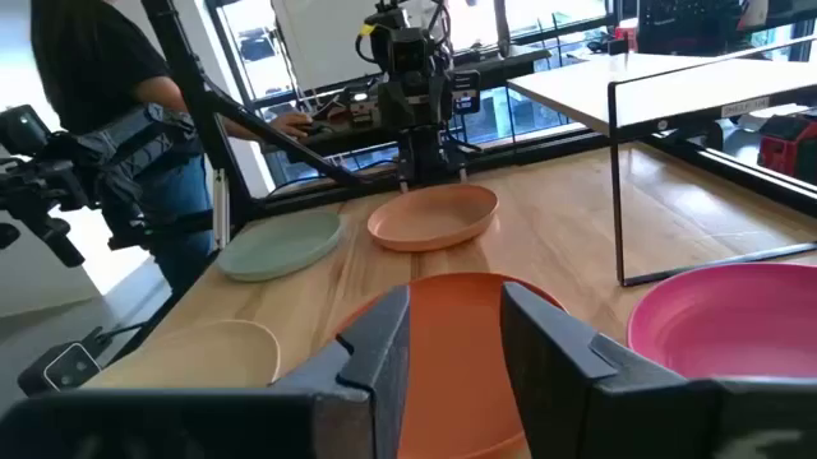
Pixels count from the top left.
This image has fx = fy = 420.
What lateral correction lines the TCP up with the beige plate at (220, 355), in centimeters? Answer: left by 20.9 centimeters
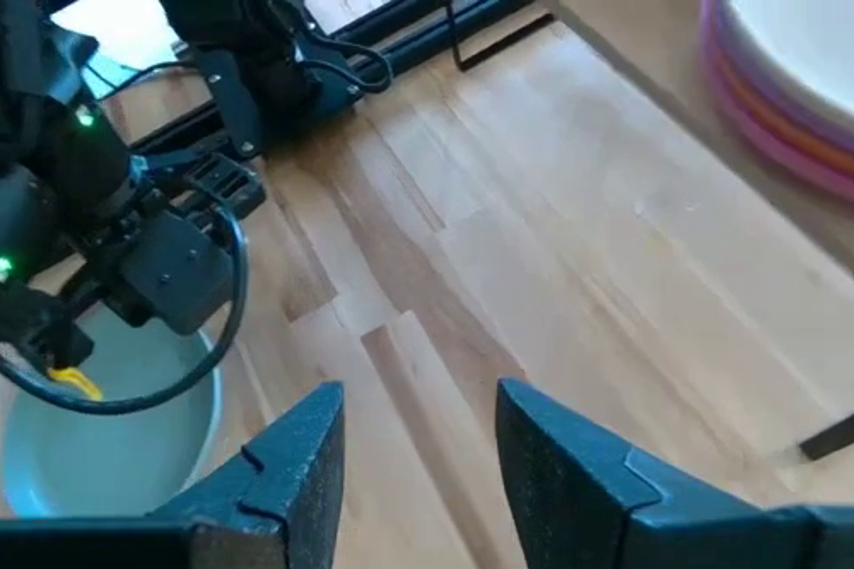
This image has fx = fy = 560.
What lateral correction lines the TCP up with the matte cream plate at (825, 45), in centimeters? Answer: right by 16.8 centimeters
